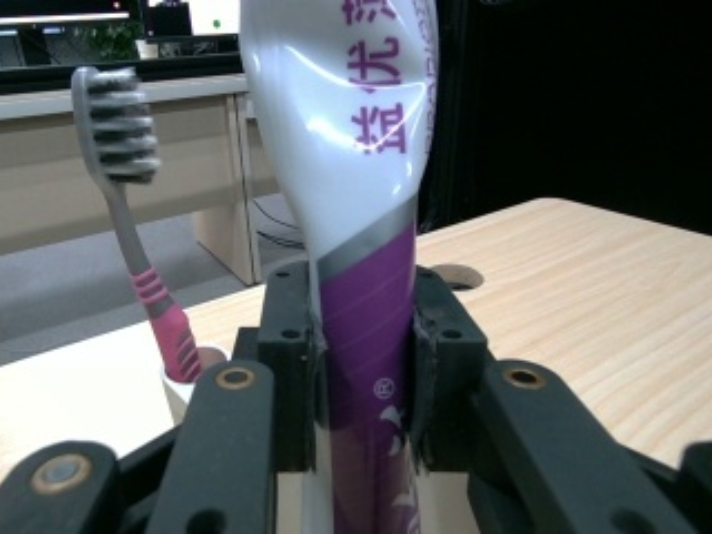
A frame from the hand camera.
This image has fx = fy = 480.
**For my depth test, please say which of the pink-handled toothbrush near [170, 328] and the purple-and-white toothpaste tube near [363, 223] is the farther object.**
the pink-handled toothbrush

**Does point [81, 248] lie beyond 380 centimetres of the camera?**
no

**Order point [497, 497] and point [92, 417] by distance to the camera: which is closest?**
point [497, 497]

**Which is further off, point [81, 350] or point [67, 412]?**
point [81, 350]

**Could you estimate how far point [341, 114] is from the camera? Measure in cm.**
7.8 centimetres

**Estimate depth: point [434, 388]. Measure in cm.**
7.8 centimetres

